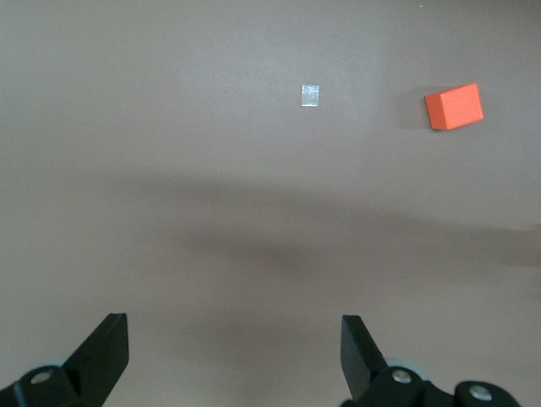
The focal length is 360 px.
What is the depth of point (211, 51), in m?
0.505
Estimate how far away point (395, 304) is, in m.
0.570
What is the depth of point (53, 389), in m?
0.099
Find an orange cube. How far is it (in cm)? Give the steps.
Location: (454, 108)
Opposite edges: (449, 88), (459, 127)
Size in the image = √((459 - 449)² + (127 - 88)²) = 40 px
Physical size ≈ 5.3 cm
Distance = focal length × physical size / size in the image = 360 × 5.3 / 40 = 47.7 cm
